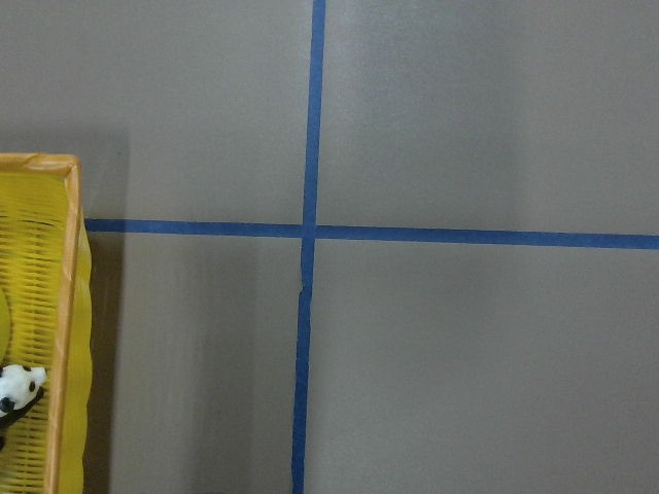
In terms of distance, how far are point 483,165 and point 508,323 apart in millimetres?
118

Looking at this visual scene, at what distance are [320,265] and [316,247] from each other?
0.014m

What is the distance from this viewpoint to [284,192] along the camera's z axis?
1.202ft

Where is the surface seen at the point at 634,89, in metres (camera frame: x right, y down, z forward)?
(0.224, -0.116, 0.350)

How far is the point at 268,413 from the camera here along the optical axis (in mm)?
357

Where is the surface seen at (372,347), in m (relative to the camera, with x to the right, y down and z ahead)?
(0.031, 0.076, 0.354)

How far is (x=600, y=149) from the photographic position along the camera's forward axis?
349mm

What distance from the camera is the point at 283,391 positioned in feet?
1.172

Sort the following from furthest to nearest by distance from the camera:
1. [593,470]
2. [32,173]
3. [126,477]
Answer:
1. [126,477]
2. [593,470]
3. [32,173]

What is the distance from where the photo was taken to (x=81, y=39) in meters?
0.388

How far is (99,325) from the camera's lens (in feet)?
1.213

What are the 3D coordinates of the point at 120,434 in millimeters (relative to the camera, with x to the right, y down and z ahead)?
(-160, 145, 364)

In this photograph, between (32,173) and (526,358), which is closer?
(32,173)

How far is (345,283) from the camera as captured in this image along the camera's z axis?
0.359 m

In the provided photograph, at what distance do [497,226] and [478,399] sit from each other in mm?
127

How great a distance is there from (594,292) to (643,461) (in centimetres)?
12.3

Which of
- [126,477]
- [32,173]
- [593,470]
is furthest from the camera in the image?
[126,477]

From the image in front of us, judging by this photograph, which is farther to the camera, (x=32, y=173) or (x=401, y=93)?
(x=401, y=93)

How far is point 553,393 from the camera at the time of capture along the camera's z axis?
1.121 ft

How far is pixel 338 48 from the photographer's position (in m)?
0.370

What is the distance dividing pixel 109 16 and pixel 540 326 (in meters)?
0.416

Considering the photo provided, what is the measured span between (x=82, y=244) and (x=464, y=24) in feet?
1.052

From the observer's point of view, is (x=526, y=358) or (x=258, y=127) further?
(x=258, y=127)
